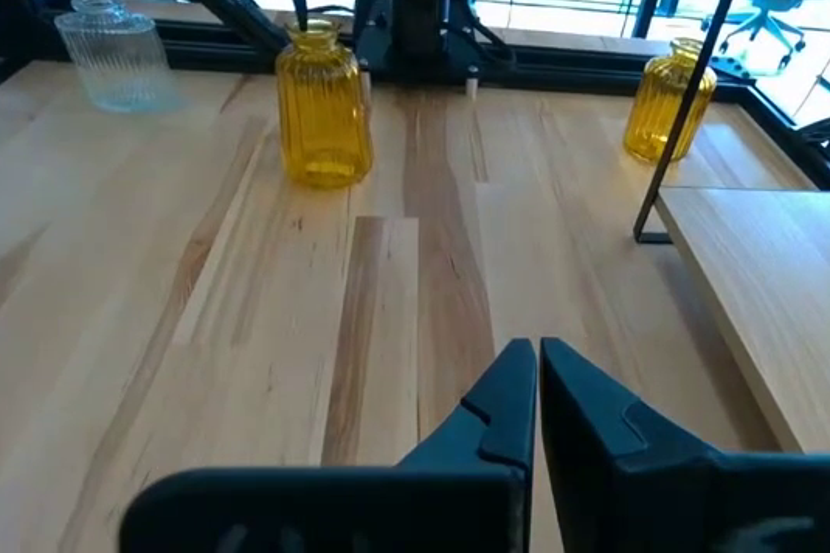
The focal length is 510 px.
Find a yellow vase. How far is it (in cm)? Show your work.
Position in the image: (321, 104)
Opposite edges: (279, 107), (363, 99)
Apparent size = √((363 - 279)² + (107 - 99)²) = 84 px
Physical size ≈ 5.7 cm
Depth = focal length × physical size / apparent size = 510 × 5.7 / 84 = 34.6 cm
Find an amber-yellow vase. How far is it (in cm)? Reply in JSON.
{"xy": [667, 70], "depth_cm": 41.7}
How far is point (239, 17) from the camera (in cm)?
46.6
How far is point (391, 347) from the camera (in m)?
0.282
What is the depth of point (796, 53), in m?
3.152
